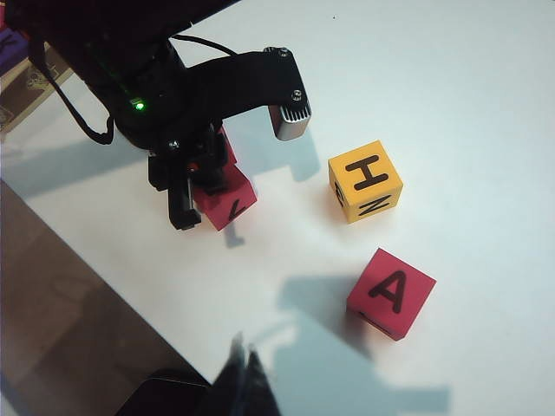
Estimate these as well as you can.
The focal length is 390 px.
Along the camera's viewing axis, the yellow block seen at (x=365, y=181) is 34.6 cm out.
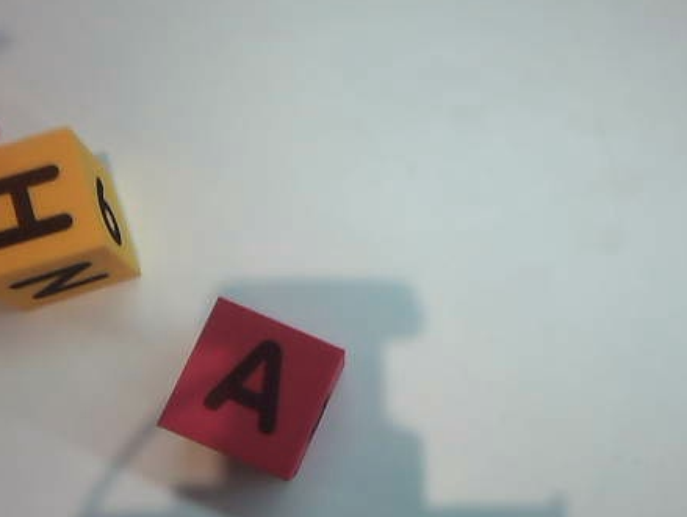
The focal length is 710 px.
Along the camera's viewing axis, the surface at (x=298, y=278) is 31.8 cm out.
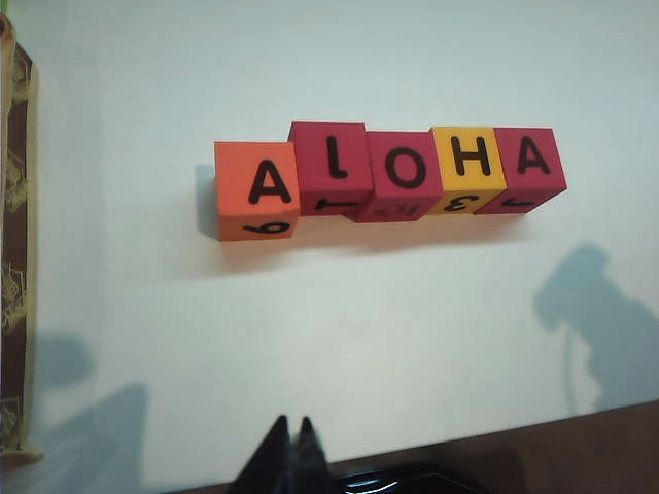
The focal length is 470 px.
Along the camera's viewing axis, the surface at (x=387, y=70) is 40.7 cm out.
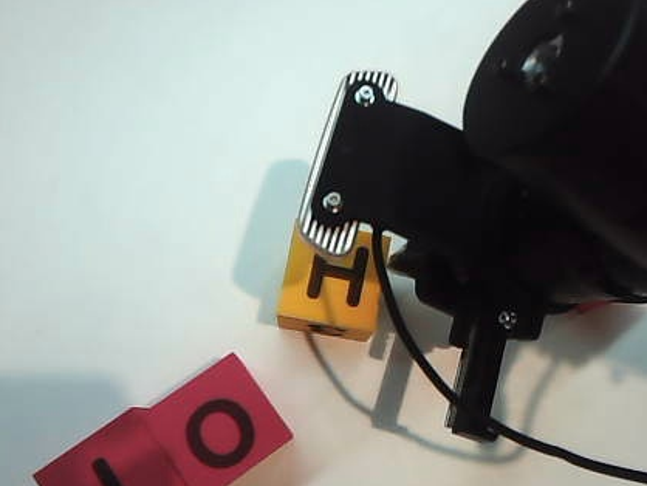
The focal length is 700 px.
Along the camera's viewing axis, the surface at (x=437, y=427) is 38.4 cm out.
